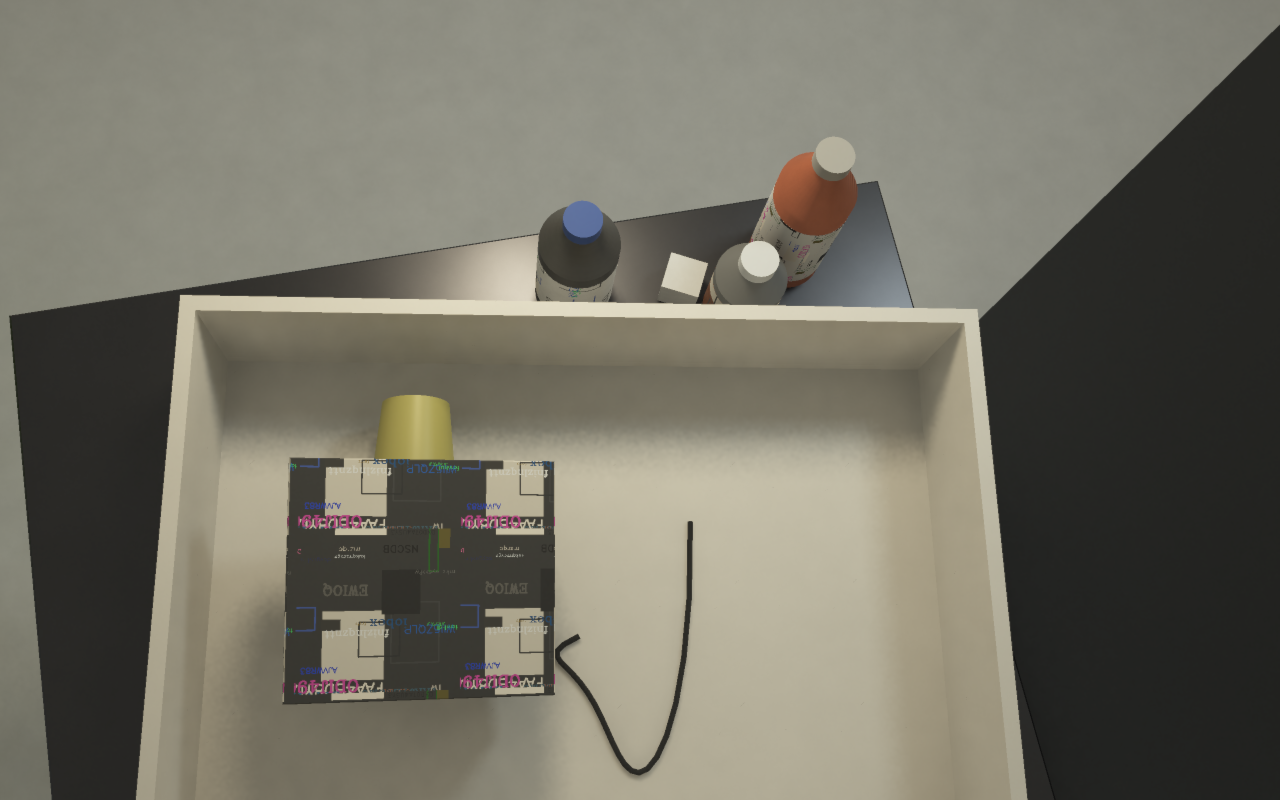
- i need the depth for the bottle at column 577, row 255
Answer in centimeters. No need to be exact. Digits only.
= 98
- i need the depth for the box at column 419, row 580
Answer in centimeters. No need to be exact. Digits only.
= 89
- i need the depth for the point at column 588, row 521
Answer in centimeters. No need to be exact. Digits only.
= 104
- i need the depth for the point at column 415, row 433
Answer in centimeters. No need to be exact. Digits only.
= 98
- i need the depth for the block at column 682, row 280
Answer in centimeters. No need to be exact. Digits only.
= 108
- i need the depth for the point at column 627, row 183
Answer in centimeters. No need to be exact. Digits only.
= 197
